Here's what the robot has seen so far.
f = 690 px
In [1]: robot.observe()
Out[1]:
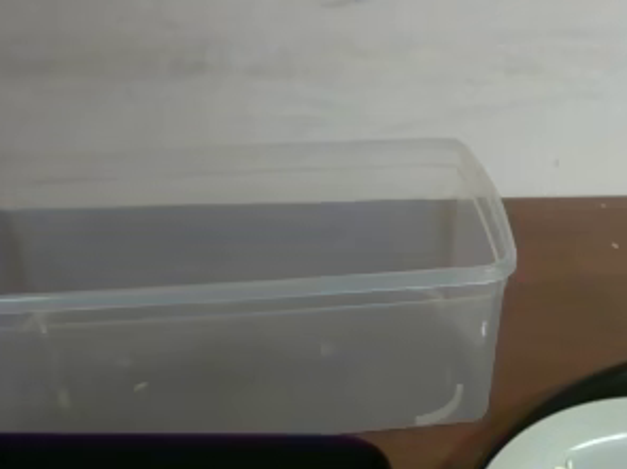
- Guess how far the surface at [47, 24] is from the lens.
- 0.603 m
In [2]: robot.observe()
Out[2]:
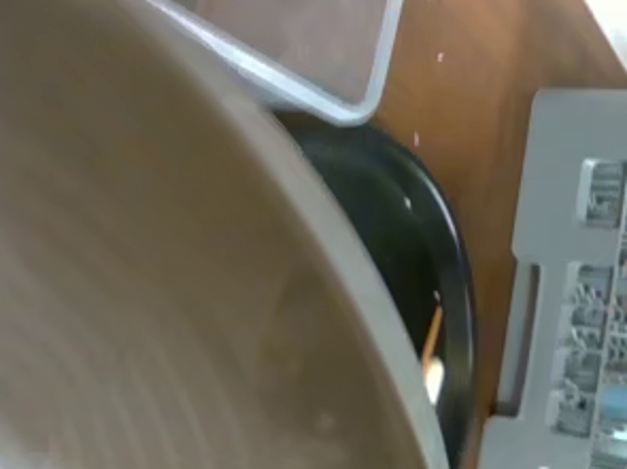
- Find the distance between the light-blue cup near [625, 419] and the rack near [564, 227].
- 0.305 m
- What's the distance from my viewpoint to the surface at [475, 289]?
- 0.585 m
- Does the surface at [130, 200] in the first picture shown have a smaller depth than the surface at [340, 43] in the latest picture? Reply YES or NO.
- NO
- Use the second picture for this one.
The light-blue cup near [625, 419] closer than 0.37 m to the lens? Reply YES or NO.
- NO
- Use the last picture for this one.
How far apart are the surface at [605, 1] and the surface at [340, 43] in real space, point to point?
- 0.576 m
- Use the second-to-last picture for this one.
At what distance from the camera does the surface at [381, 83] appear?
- 0.589 m
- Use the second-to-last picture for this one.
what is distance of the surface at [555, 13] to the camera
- 0.547 m
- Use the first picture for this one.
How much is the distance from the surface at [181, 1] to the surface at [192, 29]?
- 0.021 m
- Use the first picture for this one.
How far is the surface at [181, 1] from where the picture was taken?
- 0.583 m
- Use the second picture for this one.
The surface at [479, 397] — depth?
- 0.610 m
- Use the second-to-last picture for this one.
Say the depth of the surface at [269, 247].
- 0.504 m
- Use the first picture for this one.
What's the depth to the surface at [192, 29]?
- 0.591 m
